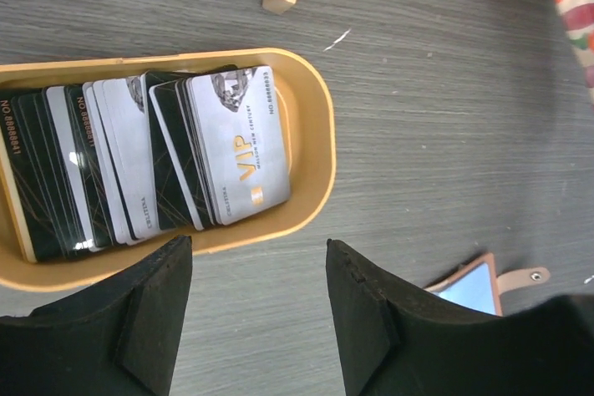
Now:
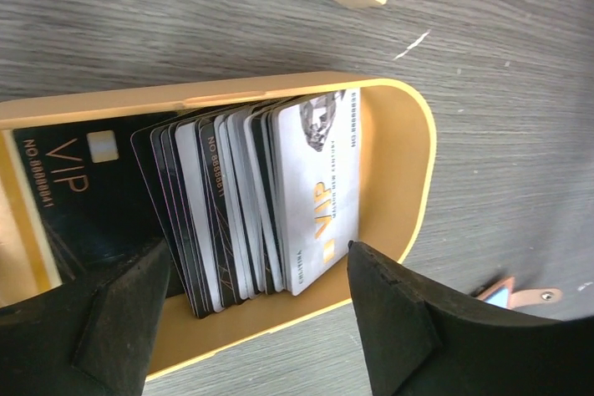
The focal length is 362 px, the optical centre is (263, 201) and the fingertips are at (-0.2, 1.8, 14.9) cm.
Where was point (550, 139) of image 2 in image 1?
[494, 120]
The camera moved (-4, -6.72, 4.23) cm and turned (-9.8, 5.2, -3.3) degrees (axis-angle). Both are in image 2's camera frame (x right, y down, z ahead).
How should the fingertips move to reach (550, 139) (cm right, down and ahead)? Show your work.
Match in image 1: (494, 120)
Lens distortion: small
Corrected for the turn = (494, 120) rotated by (9.8, -5.2, 3.3) degrees = (466, 71)
Shift in x = 466 - 550 = -84 px
Pixels from centre = 466 - 263 = 203 px
Depth = (focal length * move right - pixels from centre * move ahead) / shift = (362 * (-4) - 203 * 4.23) / (-84) = (-1448 - 858.69) / (-84) = -2306.69 / (-84) = 27.5 cm
Right of the camera ~ 22.1 cm
Down from the camera ~ -4.8 cm
From the fingertips = (right, down, depth) - fingertips = (22.1, -4.8, 27.5) - (-0.2, 1.8, 14.9) = (22.3, -6.6, 12.6) cm
Between the fingers? no
